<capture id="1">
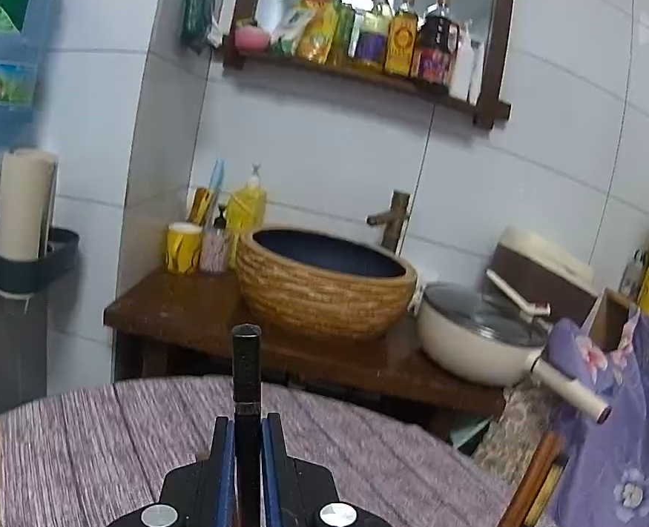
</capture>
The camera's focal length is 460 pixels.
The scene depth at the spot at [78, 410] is 46.8 centimetres.
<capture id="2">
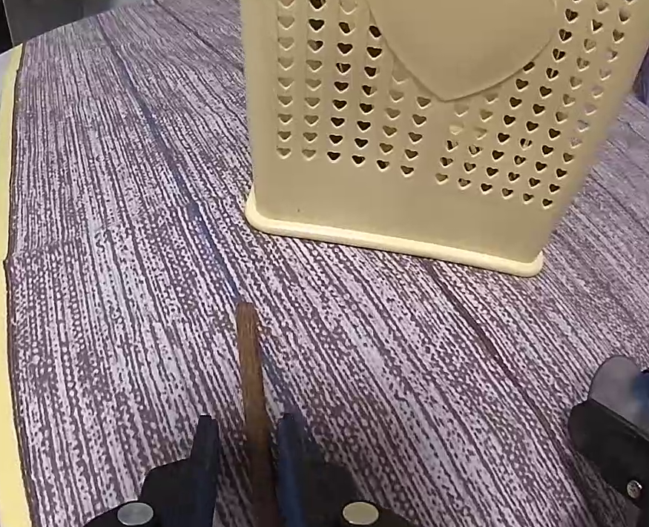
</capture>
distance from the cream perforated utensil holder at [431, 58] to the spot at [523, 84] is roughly 3.3 centimetres
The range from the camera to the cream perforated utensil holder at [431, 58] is 12.5 centimetres.
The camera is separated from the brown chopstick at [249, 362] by 14.1 centimetres.
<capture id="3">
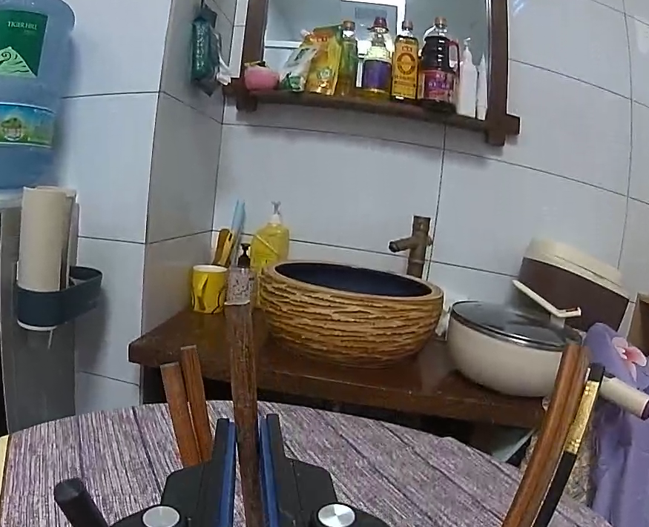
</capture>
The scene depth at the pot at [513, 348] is 73.2 centimetres.
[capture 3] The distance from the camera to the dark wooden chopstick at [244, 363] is 11.4 centimetres.
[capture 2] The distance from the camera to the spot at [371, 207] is 17.4 centimetres.
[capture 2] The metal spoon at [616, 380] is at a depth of 13.1 centimetres.
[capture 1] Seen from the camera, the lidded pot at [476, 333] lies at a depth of 78.1 centimetres.
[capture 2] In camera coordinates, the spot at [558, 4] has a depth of 10.5 centimetres.
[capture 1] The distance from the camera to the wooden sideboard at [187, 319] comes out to 81.4 centimetres.
